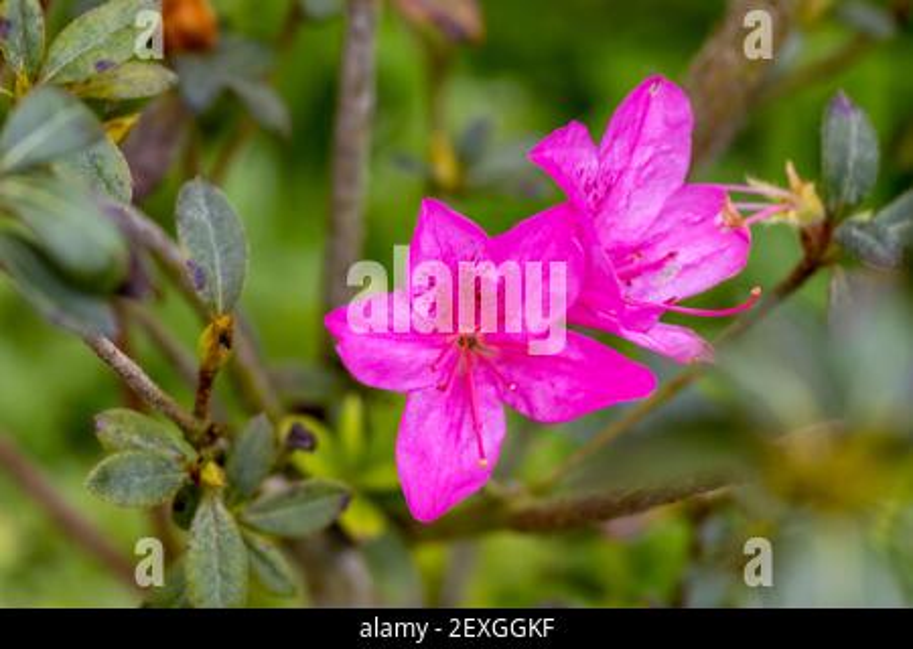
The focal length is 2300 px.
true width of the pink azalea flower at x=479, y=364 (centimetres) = 4.9
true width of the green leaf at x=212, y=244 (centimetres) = 0.9
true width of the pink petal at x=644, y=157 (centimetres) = 1.3
